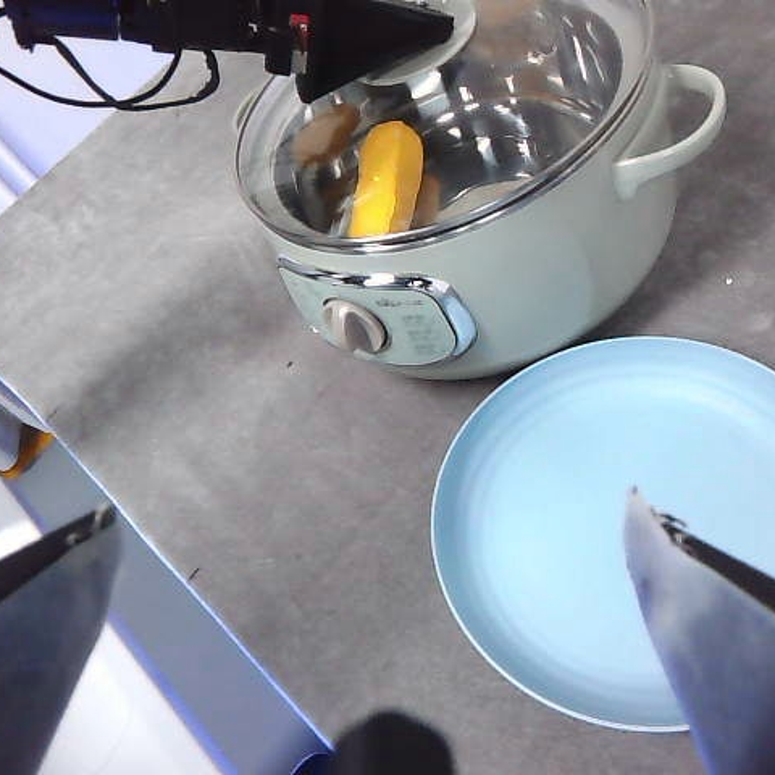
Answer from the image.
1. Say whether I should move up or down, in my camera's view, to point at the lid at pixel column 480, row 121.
Up.
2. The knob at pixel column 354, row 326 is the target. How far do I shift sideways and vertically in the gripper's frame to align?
0.5 inches left / 1.7 inches down.
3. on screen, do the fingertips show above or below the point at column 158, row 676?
Above.
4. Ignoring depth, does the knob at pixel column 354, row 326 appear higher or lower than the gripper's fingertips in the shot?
Higher.
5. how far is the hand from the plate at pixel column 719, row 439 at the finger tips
11.7 inches.
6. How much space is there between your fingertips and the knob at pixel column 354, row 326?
10.7 inches.
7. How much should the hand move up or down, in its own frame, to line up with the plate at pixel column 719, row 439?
3.5 inches down.
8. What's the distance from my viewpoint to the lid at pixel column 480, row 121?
19.6 inches.
